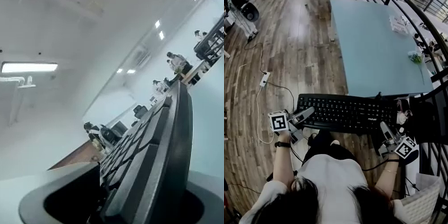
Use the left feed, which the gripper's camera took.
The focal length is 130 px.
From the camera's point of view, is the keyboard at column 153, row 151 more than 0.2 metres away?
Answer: no
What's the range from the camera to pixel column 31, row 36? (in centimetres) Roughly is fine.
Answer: 217 centimetres
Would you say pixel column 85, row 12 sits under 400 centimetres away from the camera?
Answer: yes
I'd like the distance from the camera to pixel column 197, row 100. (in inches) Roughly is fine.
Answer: 27 inches
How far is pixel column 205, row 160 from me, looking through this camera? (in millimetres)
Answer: 320 millimetres
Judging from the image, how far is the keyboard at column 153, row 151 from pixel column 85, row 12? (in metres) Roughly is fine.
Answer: 3.56 metres
